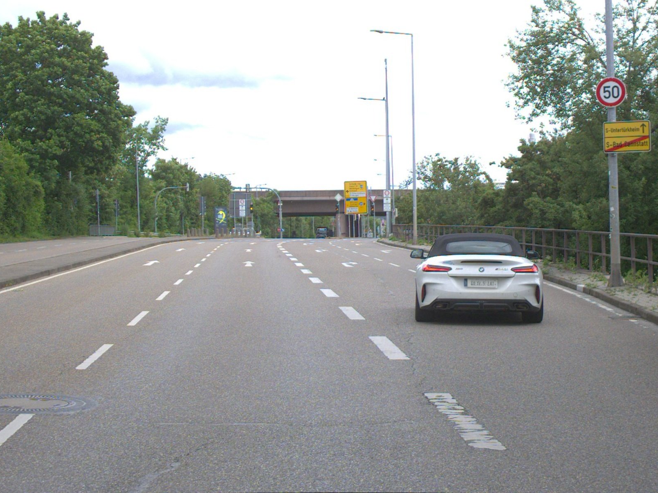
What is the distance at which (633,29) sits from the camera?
3792 centimetres

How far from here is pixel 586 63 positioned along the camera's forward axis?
39.4m

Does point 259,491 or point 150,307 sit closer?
point 259,491

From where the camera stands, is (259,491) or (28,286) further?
(28,286)

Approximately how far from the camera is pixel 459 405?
11581mm

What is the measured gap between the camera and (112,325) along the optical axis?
64.2ft

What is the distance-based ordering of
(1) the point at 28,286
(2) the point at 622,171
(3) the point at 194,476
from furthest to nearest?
(2) the point at 622,171
(1) the point at 28,286
(3) the point at 194,476

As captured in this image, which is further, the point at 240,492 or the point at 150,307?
the point at 150,307

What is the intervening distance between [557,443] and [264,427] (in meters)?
2.13

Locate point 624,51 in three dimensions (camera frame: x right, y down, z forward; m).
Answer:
(7.68, -5.03, 36.60)

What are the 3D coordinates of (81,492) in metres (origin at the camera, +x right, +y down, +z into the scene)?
(-1.37, 1.36, 7.83)

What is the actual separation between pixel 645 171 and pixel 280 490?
2753 cm

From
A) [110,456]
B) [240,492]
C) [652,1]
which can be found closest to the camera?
[240,492]

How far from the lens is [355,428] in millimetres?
10444

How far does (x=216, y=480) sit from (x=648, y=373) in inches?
281

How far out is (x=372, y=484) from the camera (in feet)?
26.7

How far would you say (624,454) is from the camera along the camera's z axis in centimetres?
920

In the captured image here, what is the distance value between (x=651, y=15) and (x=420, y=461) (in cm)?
3212

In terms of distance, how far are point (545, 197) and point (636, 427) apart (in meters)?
42.8

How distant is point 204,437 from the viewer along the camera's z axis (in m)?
9.69

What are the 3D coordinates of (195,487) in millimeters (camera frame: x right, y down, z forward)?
(-759, 1354, 7992)

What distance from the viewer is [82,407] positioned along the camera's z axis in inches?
447

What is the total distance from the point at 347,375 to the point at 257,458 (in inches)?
189
